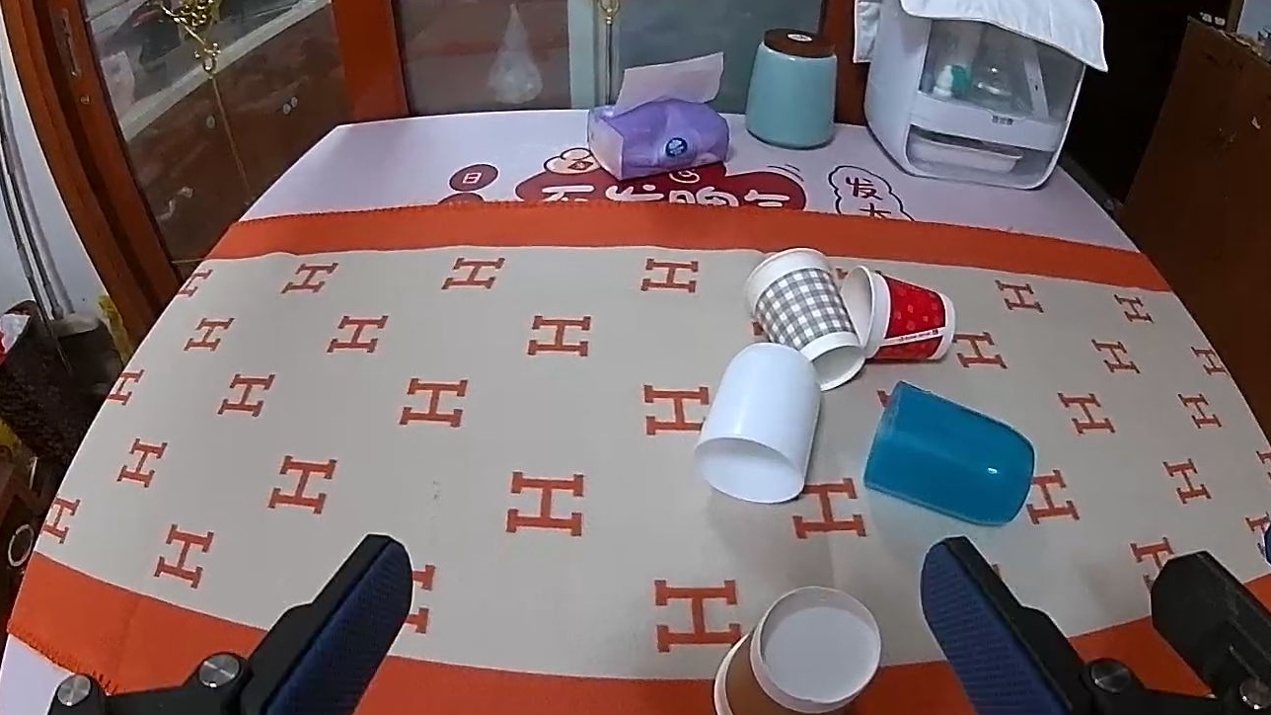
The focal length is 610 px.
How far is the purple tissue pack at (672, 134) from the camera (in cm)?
68.4
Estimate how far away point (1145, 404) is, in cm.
42.8
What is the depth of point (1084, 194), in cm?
71.3
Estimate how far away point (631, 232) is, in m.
0.566
